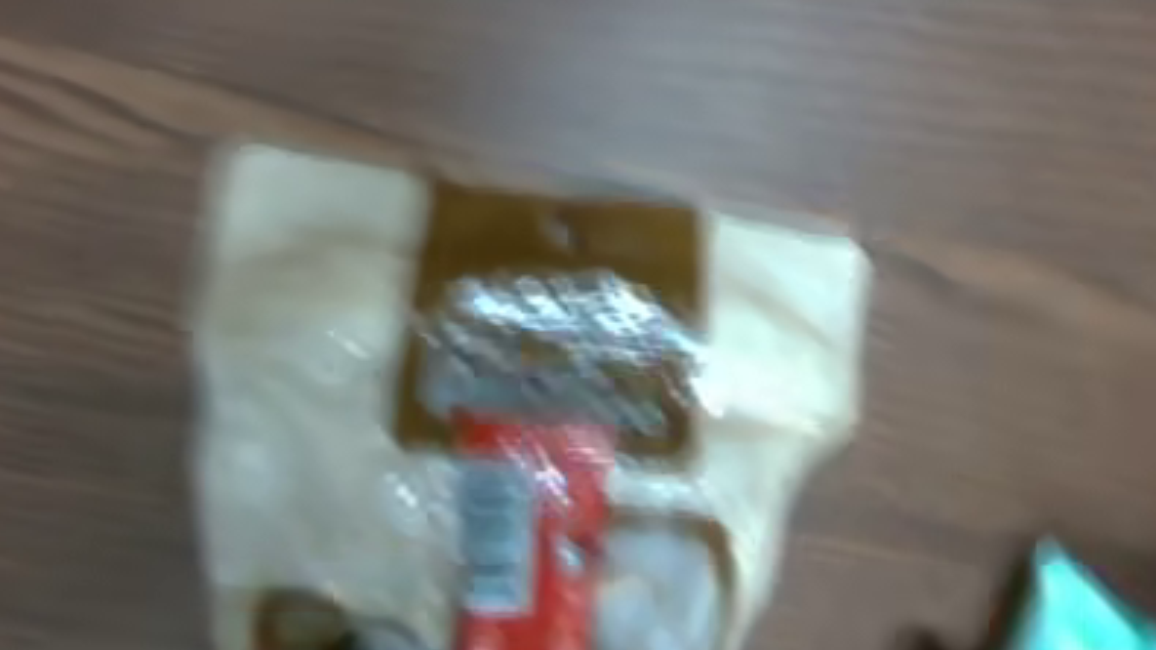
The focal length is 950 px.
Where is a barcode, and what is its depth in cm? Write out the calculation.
Pixel: (493, 484)
Opposite edges: (497, 464), (497, 613)
Apparent size = 613 - 464 = 149 px
Actual size ≈ 3.2 cm
Distance = focal length * actual size / apparent size = 950 * 3.2 / 149 = 20.4 cm
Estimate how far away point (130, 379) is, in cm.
22.1
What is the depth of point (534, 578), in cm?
20.7
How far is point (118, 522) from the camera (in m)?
0.226
